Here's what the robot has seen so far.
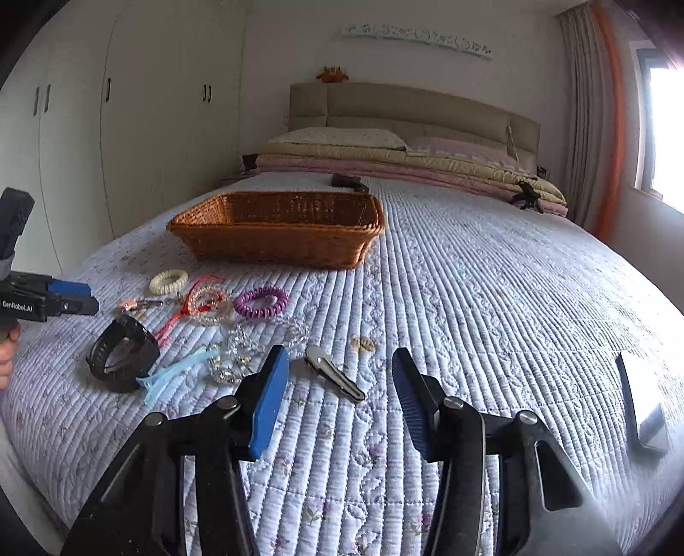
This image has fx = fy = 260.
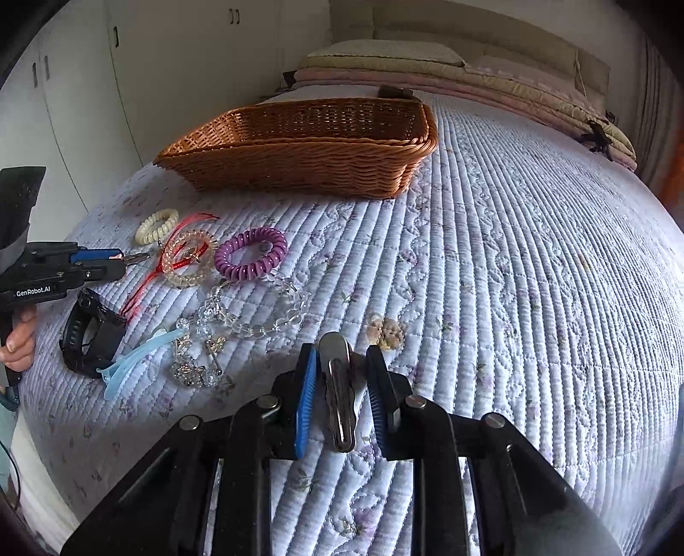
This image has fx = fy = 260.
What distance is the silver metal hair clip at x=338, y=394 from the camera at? roughly 11.0 cm
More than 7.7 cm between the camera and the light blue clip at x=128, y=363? yes
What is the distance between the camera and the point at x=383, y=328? roughly 14.0 cm
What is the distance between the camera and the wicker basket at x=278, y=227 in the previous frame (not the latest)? roughly 27.4 cm
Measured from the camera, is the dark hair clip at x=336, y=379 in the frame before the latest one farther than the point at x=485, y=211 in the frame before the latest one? no
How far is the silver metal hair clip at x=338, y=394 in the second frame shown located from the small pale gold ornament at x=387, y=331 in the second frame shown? roughly 4.5 cm
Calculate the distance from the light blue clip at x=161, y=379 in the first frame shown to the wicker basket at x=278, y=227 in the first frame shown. roughly 19.0 cm
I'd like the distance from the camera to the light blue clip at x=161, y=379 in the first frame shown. roughly 15.5 cm
